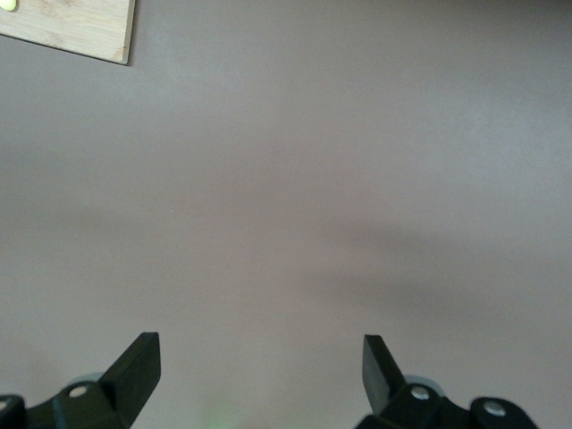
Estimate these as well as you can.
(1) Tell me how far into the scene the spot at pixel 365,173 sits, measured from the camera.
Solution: Approximately 21.3 in.
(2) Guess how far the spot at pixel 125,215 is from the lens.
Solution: 22.0 in, roughly.
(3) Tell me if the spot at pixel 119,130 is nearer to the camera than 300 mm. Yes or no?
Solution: No.
